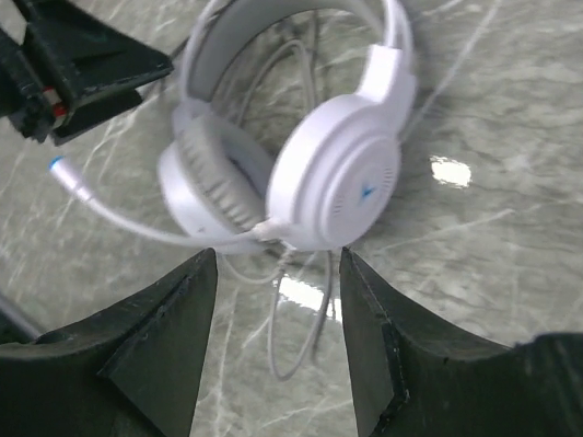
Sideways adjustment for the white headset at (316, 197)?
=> Maybe 18 mm right.
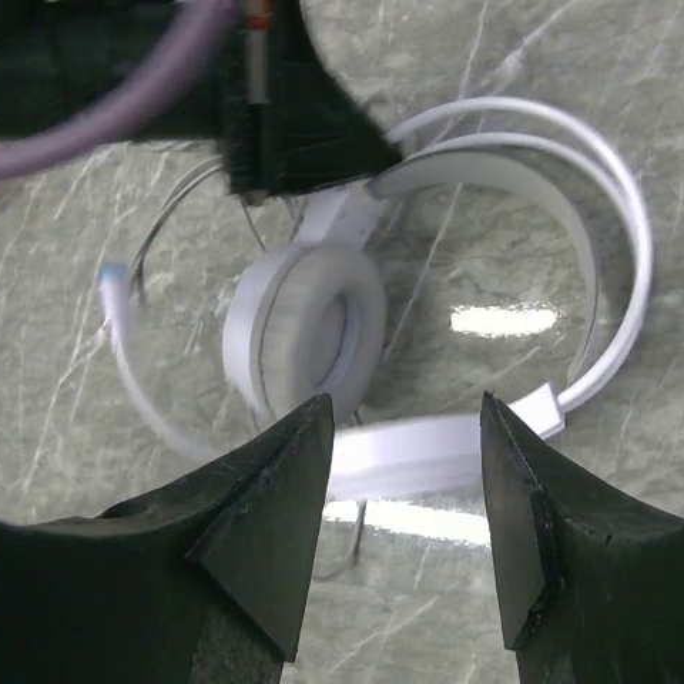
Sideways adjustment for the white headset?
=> Maybe 51 mm left.
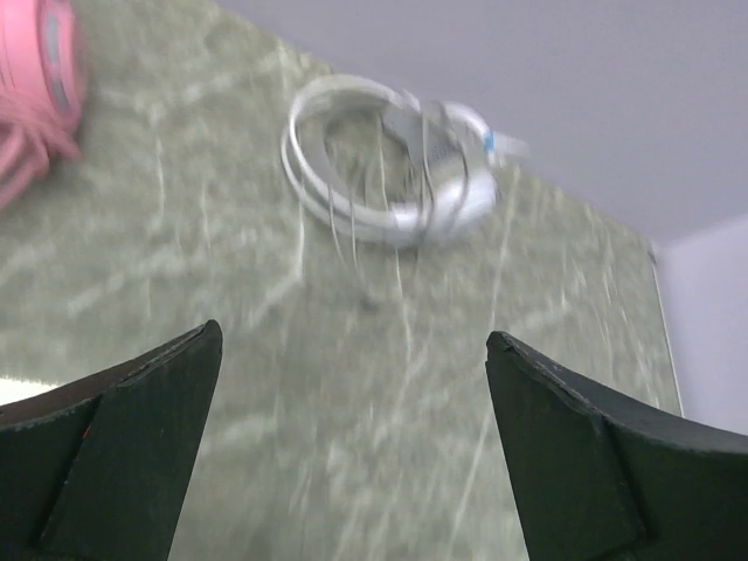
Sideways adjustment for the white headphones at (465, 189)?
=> Maybe 89 mm right.
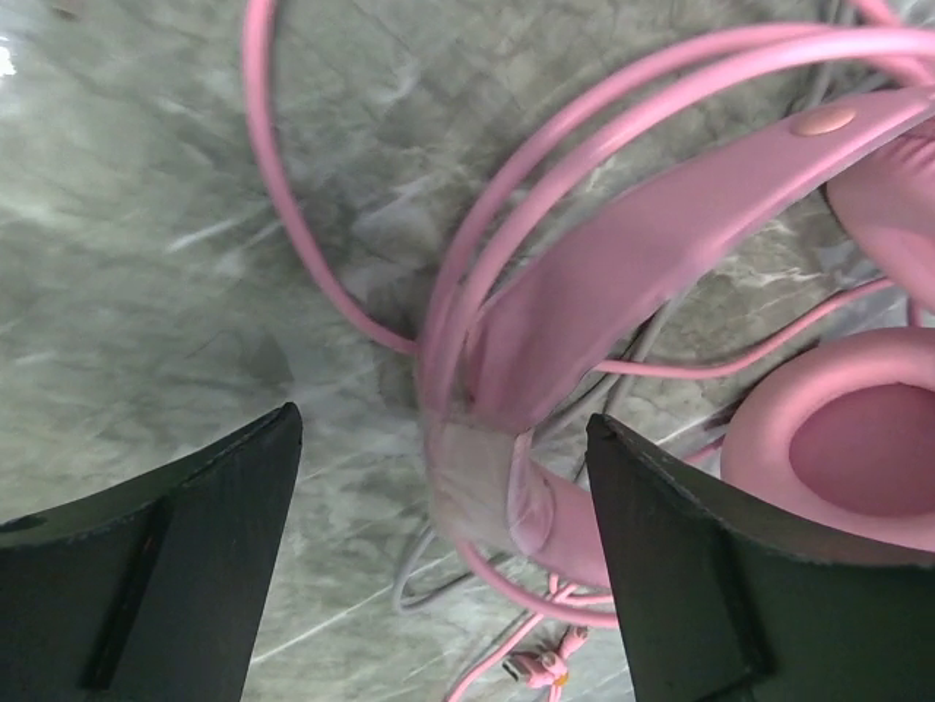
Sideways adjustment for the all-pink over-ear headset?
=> Maybe 15 mm right.
